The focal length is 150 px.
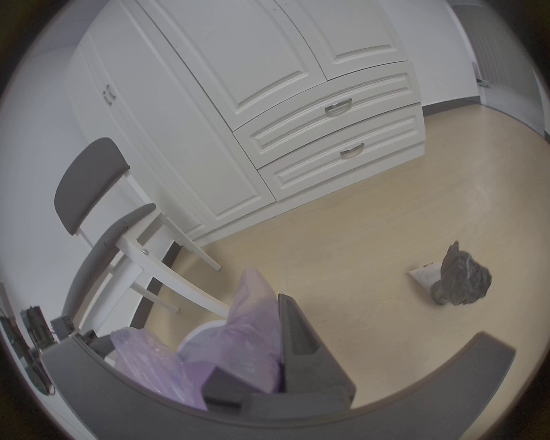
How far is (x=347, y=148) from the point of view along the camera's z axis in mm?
530

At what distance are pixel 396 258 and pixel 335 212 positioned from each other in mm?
296

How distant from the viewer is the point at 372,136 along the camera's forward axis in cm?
48.6

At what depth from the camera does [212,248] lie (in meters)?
0.881

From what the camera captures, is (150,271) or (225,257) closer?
(150,271)

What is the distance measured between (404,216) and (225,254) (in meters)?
0.803

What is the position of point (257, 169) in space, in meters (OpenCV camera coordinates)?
(-0.076, -0.218, 0.610)

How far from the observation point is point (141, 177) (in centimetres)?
62.1

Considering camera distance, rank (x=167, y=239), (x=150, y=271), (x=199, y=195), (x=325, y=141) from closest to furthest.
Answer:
(x=150, y=271) < (x=325, y=141) < (x=199, y=195) < (x=167, y=239)

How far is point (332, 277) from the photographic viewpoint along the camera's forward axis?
396 mm

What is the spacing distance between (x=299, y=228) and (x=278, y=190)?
20.1cm

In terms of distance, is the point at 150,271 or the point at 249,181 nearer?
the point at 150,271

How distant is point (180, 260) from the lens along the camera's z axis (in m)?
1.003

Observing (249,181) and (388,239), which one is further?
(249,181)

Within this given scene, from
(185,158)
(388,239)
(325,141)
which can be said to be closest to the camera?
(388,239)

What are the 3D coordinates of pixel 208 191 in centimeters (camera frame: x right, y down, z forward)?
(-32.5, -14.3, 68.1)

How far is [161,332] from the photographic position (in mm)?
525

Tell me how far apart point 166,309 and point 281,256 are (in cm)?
75.4

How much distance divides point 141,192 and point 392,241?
2.799 feet

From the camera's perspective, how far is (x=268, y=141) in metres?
0.532

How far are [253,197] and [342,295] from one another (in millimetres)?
548

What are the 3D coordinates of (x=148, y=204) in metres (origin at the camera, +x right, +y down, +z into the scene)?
(-0.441, -0.057, 0.419)

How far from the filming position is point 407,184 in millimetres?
464
